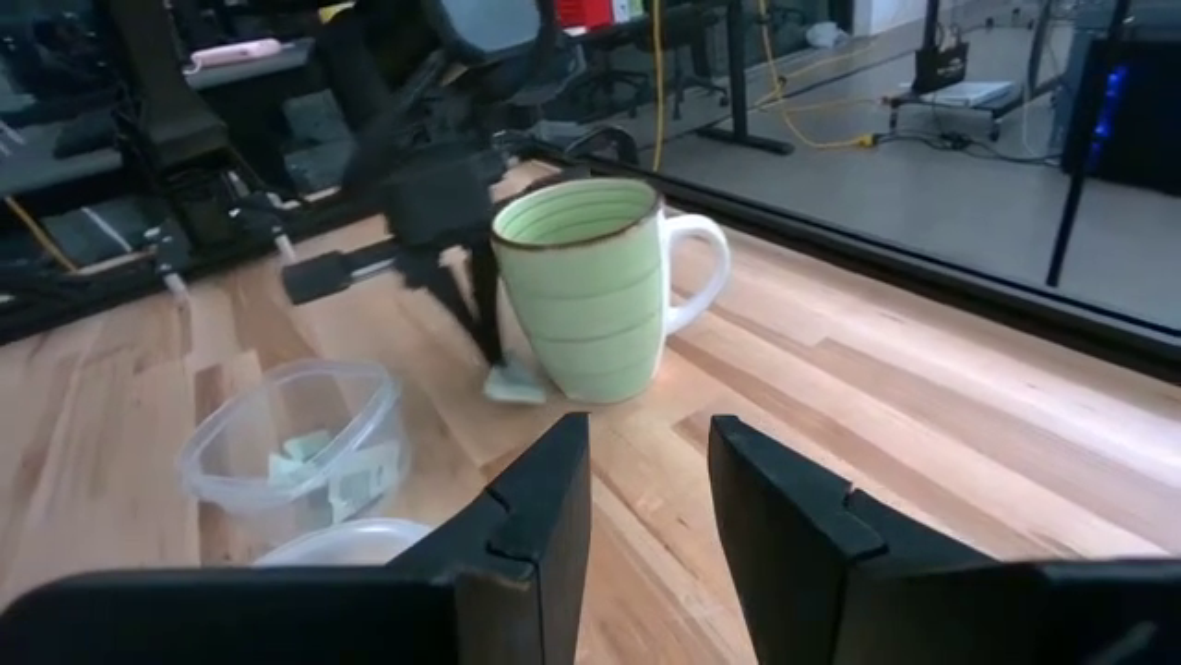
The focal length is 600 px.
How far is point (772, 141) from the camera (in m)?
3.479
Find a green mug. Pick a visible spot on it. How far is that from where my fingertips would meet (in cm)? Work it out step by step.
Where the fingertips would meet: at (659, 437), depth ≈ 10.9 cm
Green mug: at (560, 279), depth ≈ 28.7 cm
Ahead = object depth - fingertip depth = 28.7 - 10.9 = 17.8 cm
Right of the fingertips ≈ -3.0 cm
Down from the fingertips ≈ -4.5 cm
Total distance = √(ahead² + right² + down²) = √(17.8² + (-3.0)² + (-4.5)²) = 18.6 cm
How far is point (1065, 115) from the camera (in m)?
2.761
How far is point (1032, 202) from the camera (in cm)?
243.3
